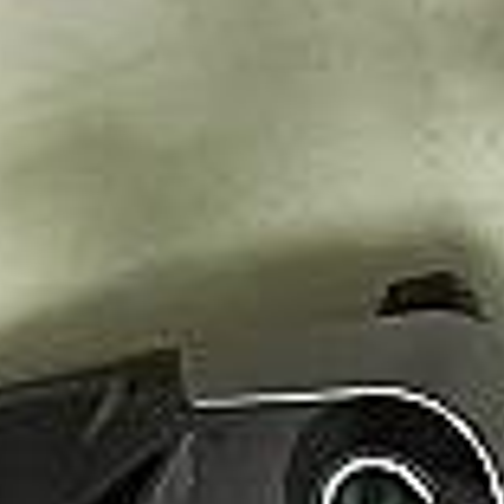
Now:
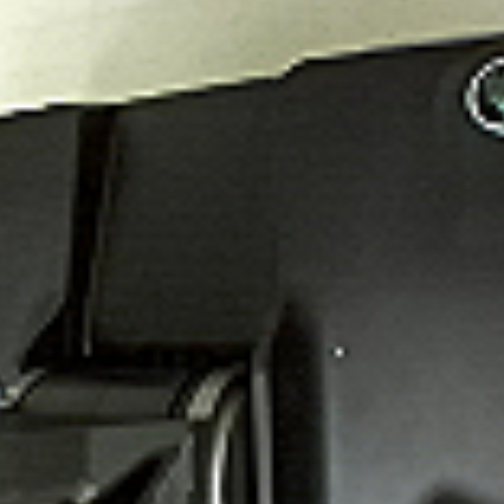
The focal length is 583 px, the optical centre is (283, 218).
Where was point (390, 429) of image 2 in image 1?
out of view
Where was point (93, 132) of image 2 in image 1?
out of view
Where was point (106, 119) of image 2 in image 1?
out of view
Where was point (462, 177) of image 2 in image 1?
out of view
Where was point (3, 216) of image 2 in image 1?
out of view
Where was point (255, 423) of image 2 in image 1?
out of view
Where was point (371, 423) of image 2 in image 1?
out of view
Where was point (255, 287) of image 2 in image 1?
out of view
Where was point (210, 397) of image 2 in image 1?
out of view
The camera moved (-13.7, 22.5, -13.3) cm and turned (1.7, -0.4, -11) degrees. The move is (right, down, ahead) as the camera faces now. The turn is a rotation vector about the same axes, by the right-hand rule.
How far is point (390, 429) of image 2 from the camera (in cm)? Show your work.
In image 1: out of view, so can't triangulate
Depth by eye ≈ 38.7 cm
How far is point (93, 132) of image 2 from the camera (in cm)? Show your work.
In image 1: out of view, so can't triangulate
Depth by eye ≈ 54.6 cm
